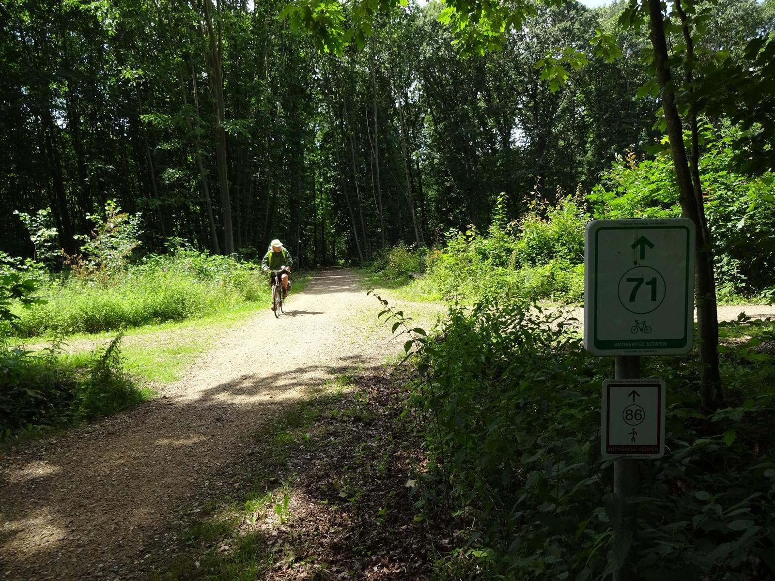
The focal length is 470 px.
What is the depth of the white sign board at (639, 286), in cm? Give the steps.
Edge pixels: (639, 218), (639, 356)
Physical span ≈ 35.4 cm
Apparent span = 356 - 218 = 138 px
Depth = focal length × physical span / apparent span = 470 × 35.4 / 138 = 120.6 cm
